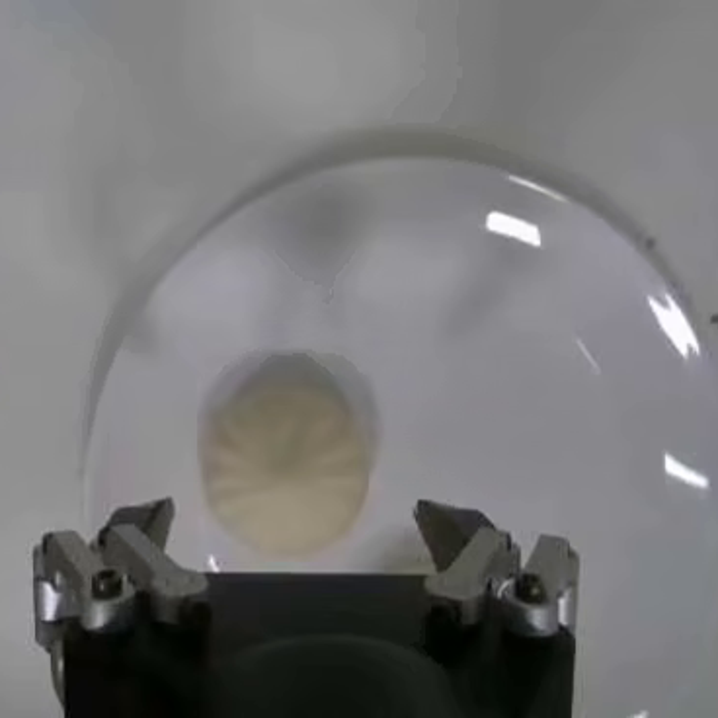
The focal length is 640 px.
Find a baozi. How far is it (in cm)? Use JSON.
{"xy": [289, 443], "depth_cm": 32.1}
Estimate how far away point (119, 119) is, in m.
0.32
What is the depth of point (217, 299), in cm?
30.7
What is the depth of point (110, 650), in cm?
13.6
